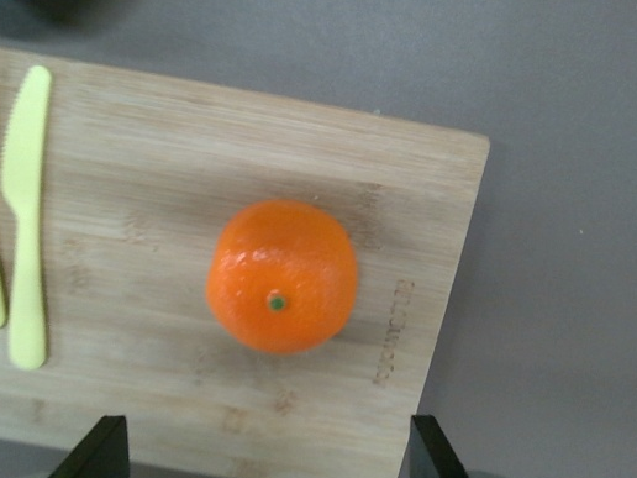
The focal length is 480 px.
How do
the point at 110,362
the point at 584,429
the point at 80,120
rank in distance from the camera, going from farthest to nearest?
the point at 584,429 > the point at 110,362 > the point at 80,120

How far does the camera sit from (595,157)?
10.49 inches

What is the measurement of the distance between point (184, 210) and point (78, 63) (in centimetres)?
9.0

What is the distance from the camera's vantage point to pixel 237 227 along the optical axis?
21.8 centimetres

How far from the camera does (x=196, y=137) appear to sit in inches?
9.75

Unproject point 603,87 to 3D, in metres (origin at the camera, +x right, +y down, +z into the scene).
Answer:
(0.150, -0.080, 0.257)

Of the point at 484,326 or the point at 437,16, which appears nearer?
the point at 437,16

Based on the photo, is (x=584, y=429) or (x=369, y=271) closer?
(x=369, y=271)

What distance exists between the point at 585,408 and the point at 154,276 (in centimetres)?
27.8

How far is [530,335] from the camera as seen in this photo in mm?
292

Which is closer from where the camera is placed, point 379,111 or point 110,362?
point 379,111

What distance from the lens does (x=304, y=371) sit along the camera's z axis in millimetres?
283

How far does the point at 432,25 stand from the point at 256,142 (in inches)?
4.29

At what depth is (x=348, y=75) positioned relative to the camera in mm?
254

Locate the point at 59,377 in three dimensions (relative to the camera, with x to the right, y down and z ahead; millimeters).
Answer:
(-158, 85, 284)

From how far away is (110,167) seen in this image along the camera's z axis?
251 millimetres

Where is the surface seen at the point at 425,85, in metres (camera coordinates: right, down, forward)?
(0.056, -0.081, 0.255)

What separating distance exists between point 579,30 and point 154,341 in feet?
0.94

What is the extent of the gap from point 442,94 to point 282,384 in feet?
0.62

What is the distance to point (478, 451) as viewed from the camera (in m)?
0.31

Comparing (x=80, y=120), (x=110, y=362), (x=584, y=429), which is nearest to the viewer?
(x=80, y=120)

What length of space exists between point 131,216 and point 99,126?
0.163 feet

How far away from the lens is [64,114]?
243mm
